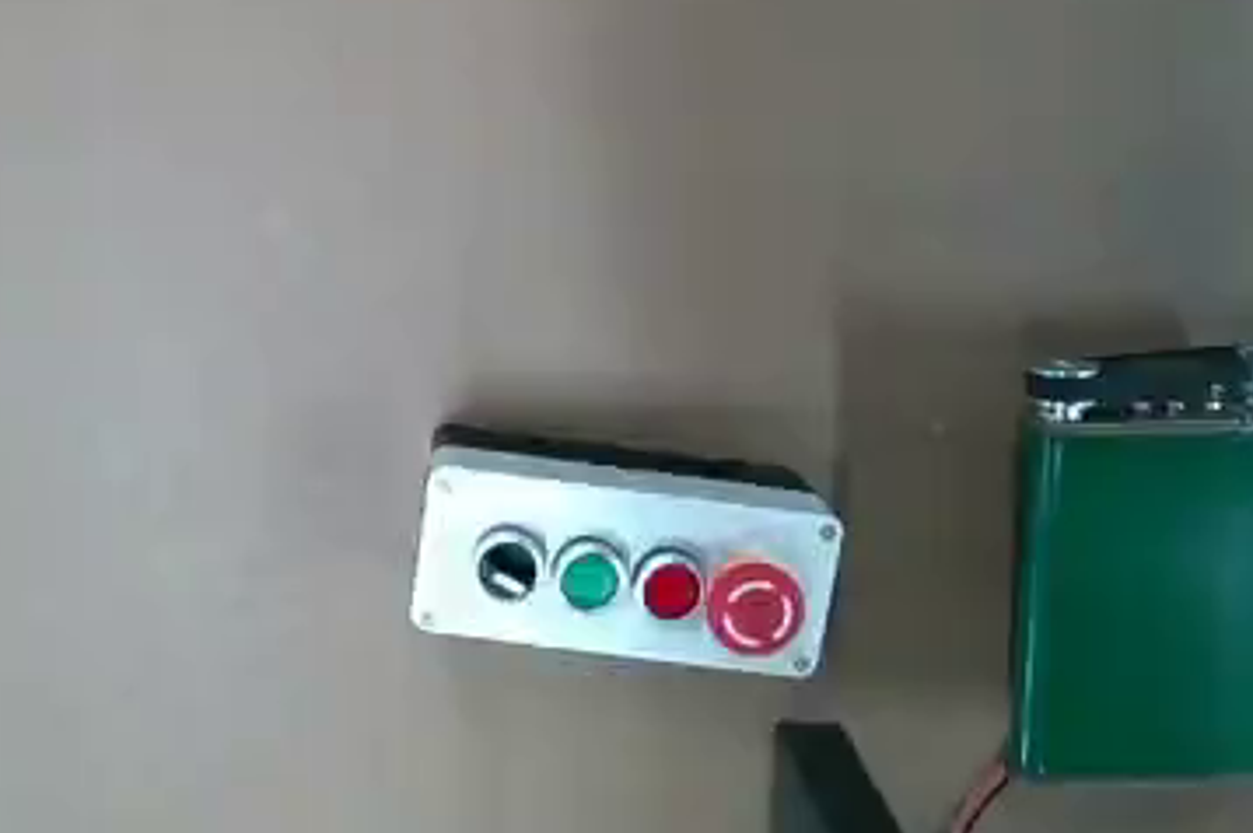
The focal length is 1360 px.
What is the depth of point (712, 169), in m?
0.595
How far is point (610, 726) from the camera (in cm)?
63.8
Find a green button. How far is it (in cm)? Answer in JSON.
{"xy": [593, 579], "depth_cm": 54.6}
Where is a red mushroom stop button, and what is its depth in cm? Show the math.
Position in the image: (754, 607)
Edge pixels: (708, 609), (803, 609)
Apparent size = 803 − 708 = 95 px
Physical size ≈ 3.8 cm
Distance from the camera = focal length × physical size ÷ apparent size = 1360 × 3.8 ÷ 95 = 54.4 cm
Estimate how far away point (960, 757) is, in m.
0.642
